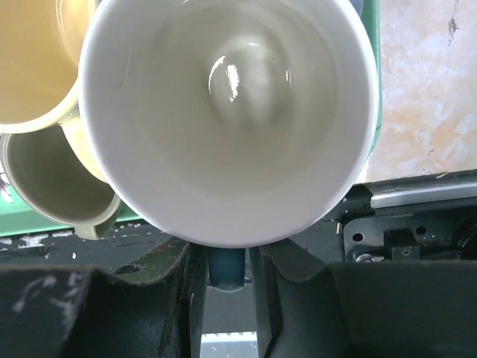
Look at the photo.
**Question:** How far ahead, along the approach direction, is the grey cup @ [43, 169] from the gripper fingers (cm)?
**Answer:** 3.4cm

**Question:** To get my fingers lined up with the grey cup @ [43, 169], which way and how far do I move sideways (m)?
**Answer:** Left by 0.110m

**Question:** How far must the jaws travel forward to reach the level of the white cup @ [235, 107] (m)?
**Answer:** 0.035m

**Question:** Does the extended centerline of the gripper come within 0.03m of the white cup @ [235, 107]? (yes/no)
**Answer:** No

